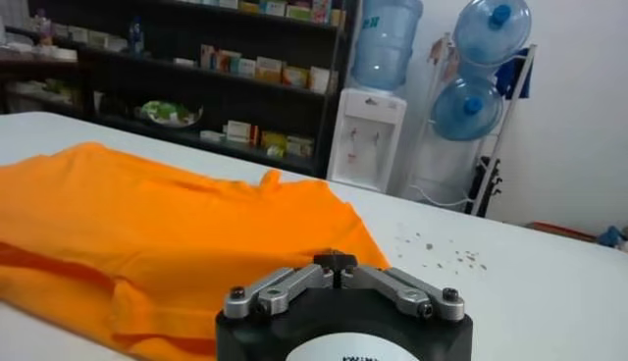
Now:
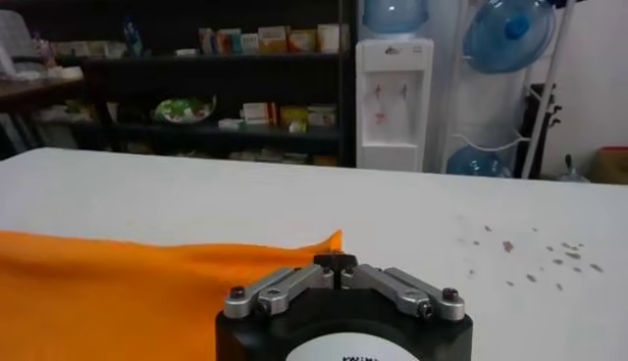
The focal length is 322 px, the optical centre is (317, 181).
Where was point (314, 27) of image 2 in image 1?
[307, 68]
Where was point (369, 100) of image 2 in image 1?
[344, 140]
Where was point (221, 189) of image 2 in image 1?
[216, 174]
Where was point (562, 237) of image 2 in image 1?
[467, 248]
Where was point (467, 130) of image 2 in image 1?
[424, 185]
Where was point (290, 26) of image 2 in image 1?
[287, 62]
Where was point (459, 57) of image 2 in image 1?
[426, 120]
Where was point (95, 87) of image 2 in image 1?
[85, 74]
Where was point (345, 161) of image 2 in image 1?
hidden
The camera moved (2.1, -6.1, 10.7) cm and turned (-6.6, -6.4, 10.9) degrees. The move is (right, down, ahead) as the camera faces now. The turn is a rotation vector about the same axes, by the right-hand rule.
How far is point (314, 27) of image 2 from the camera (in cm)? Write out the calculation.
Match in image 1: (307, 68)
Lens distortion: small
Corrected for the turn = (307, 68) rotated by (6.6, 6.4, -10.9) degrees = (317, 25)
Parallax in x = 317 - 314 = 3 px, too small to triangulate
Depth ≈ 163.1 cm
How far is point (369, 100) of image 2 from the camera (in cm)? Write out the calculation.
Match in image 1: (344, 140)
Lens distortion: small
Corrected for the turn = (344, 140) rotated by (6.6, 6.4, -10.9) degrees = (369, 93)
Parallax in y = 93 - 100 = -7 px, too small to triangulate
Depth ≈ 137.5 cm
